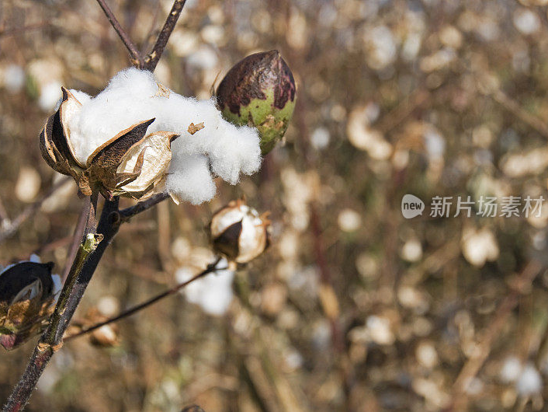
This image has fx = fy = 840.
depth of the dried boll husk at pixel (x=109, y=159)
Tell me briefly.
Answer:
282 millimetres.
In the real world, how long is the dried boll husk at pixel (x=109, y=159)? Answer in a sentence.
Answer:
My estimate is 45 millimetres.
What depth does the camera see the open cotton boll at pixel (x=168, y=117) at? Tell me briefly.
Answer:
293 millimetres from the camera.
